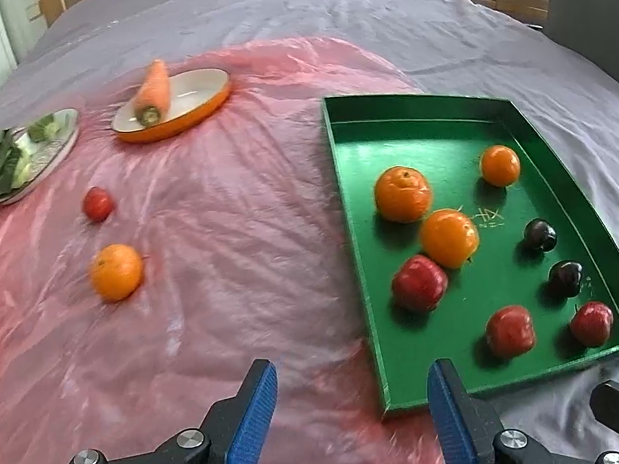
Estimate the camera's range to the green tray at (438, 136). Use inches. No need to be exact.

14 in

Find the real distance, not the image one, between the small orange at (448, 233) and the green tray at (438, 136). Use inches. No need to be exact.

7 in

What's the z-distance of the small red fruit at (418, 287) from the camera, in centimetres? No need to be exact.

22 cm

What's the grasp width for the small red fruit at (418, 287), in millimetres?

32 mm

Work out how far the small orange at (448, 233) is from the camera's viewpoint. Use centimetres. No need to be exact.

24 cm

